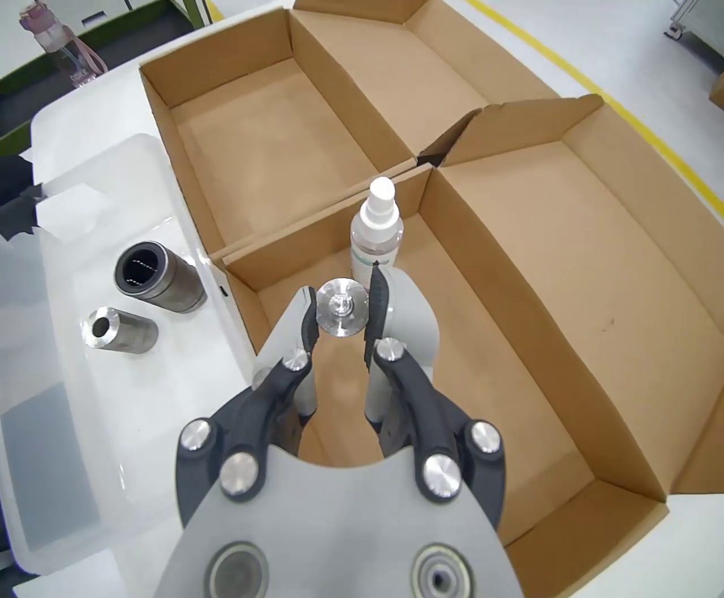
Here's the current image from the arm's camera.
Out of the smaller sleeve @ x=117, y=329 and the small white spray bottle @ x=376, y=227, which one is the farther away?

It's the smaller sleeve.

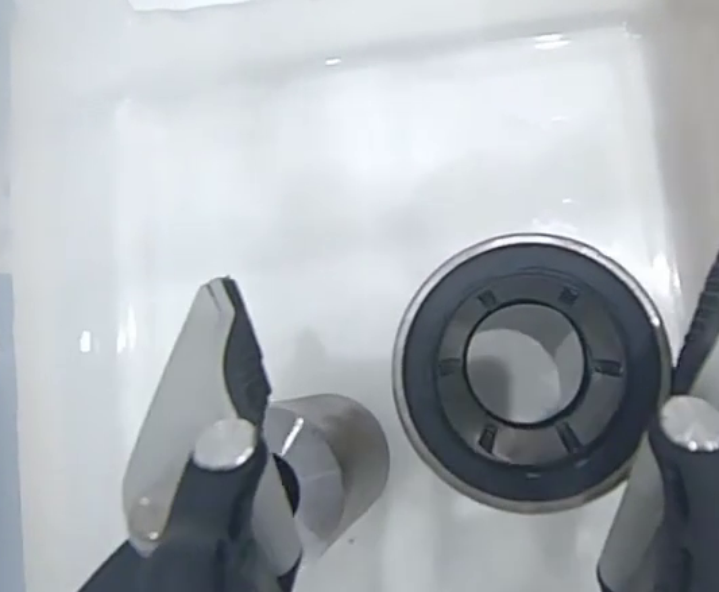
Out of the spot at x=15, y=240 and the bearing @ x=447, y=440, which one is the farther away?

It's the spot at x=15, y=240.

